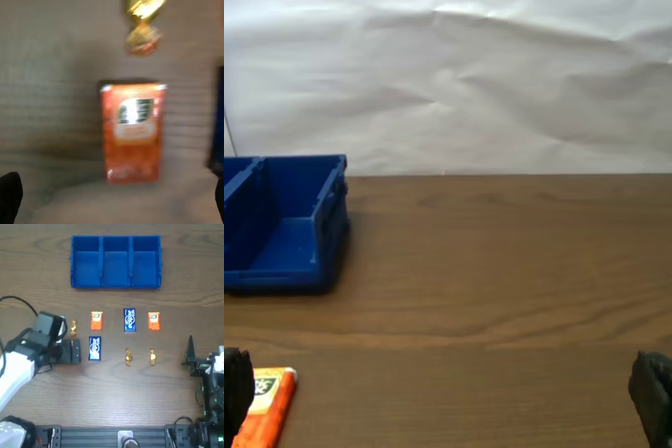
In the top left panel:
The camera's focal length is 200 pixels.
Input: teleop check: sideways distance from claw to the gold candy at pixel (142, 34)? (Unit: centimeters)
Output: Right by 1.3 cm
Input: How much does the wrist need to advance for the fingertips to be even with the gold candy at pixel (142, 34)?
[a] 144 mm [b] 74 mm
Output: b
